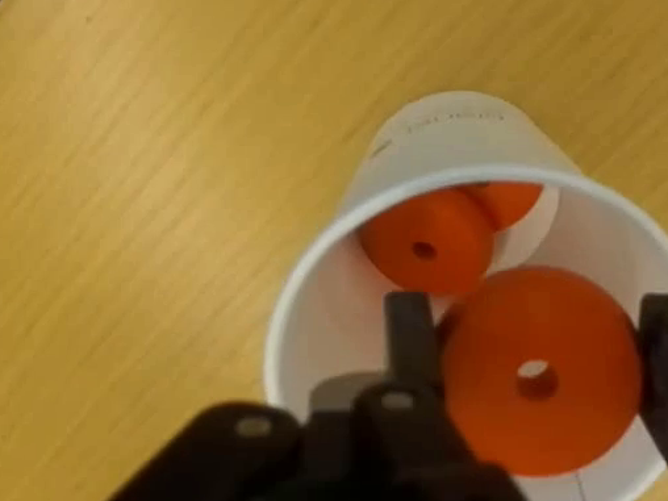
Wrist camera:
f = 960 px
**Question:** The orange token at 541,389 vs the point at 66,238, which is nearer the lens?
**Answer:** the orange token at 541,389

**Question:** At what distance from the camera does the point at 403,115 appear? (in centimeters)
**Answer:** 27.3 cm

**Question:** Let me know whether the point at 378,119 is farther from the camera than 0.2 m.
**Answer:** yep

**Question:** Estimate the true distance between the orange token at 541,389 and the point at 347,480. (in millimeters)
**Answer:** 56 mm

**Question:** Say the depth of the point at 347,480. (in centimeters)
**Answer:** 11.8 cm

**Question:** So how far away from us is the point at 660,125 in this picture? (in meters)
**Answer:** 0.277 m

